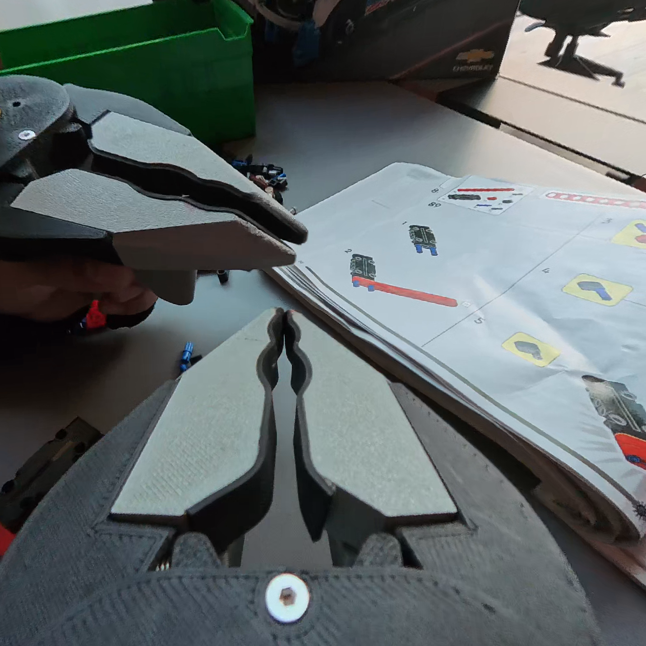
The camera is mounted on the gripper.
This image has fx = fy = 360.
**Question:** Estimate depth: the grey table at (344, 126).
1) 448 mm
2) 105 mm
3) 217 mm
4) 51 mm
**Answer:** 1

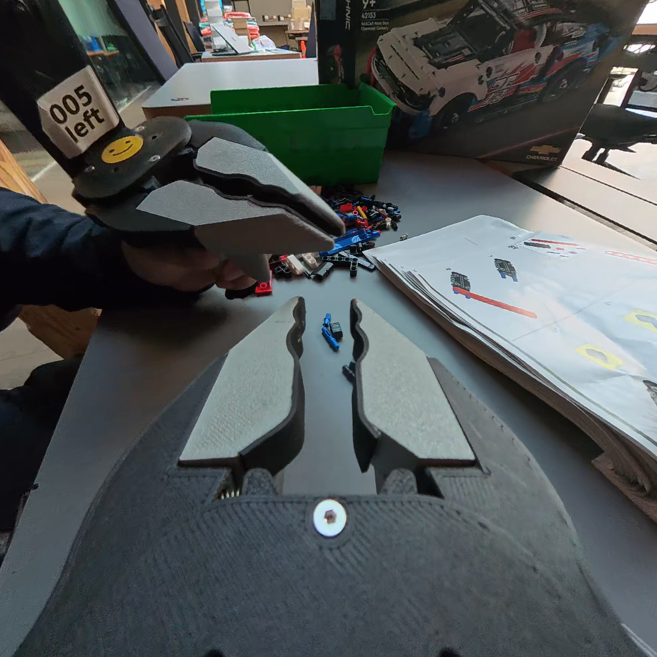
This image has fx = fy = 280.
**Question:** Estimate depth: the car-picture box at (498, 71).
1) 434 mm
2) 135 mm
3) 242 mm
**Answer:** 1

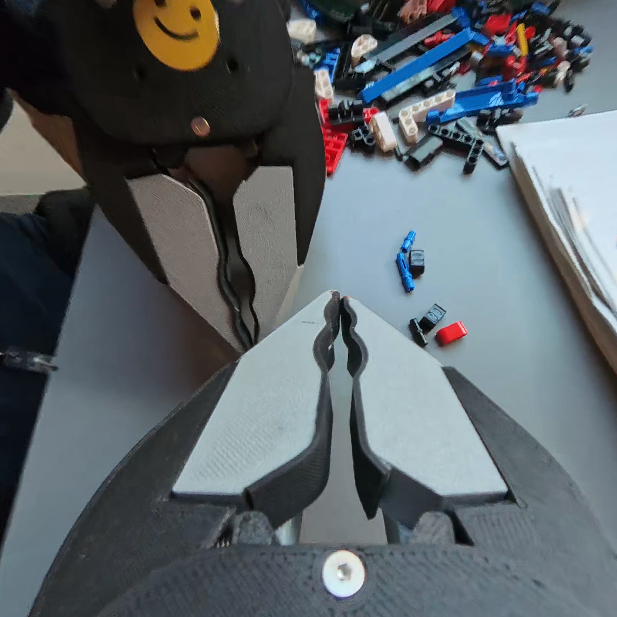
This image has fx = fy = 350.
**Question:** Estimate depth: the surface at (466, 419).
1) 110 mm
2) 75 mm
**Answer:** 2

